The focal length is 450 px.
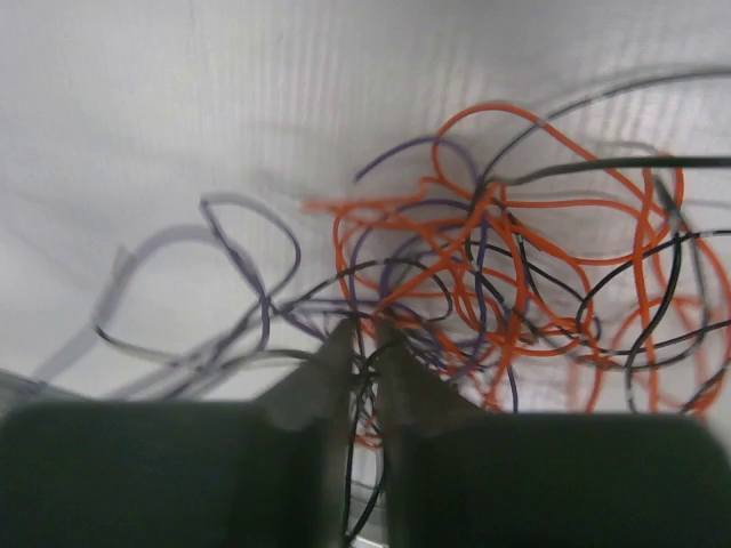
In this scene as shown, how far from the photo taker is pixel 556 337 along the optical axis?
0.545 ft

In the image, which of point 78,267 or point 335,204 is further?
point 78,267

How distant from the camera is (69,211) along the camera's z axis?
20.8 centimetres

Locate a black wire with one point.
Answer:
[356,383]

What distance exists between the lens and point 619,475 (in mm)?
31

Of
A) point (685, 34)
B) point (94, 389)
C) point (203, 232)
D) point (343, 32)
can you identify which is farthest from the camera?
point (94, 389)

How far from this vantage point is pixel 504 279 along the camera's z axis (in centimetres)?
16.2

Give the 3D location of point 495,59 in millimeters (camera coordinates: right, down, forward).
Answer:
(40, -68, 141)

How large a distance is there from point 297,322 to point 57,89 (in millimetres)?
141

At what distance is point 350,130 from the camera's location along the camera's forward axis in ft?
0.527

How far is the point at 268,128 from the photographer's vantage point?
0.552 ft

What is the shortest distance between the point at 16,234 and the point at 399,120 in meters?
0.204

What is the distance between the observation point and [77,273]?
22.1 cm

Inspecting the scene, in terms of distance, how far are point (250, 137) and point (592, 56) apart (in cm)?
12.0

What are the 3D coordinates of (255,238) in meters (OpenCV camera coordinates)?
(-0.048, -0.016, 0.187)

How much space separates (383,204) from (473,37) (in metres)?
0.062

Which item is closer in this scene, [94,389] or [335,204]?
[335,204]

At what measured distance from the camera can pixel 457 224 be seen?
160mm
